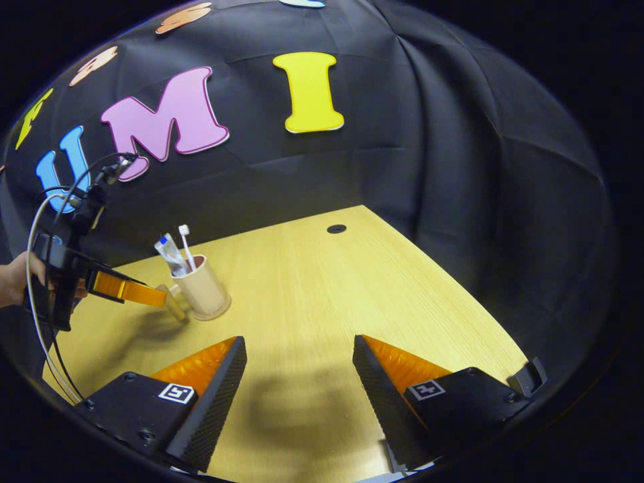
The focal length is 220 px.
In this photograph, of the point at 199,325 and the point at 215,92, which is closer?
the point at 199,325

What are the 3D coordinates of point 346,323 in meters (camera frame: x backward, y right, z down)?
(-0.285, 0.038, 0.129)

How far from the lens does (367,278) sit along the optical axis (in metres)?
0.367

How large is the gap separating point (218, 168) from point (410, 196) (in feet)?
1.892

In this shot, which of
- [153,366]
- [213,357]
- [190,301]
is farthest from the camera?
[190,301]

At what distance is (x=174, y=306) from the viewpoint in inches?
11.44

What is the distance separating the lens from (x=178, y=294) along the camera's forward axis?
1.279 ft

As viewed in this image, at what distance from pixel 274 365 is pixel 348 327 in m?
0.117

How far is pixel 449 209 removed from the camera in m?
0.544

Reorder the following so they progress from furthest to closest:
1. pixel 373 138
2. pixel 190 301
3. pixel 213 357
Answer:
pixel 373 138 > pixel 190 301 > pixel 213 357

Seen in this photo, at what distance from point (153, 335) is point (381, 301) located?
41.2 cm

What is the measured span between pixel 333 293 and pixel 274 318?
0.105 metres

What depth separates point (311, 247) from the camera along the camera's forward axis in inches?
19.48

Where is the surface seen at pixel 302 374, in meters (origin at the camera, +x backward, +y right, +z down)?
(-0.214, -0.017, 0.182)

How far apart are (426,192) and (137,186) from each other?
2.849ft

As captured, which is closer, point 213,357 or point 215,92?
point 213,357

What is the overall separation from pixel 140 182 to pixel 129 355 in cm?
52.8

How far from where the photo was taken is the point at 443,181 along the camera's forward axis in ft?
1.717

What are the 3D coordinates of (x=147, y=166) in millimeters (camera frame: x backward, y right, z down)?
(-420, -472, -250)

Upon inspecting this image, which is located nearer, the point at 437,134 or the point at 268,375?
the point at 268,375

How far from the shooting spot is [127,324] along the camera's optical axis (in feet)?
0.963

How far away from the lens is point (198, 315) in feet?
1.057

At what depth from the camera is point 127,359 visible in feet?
0.682
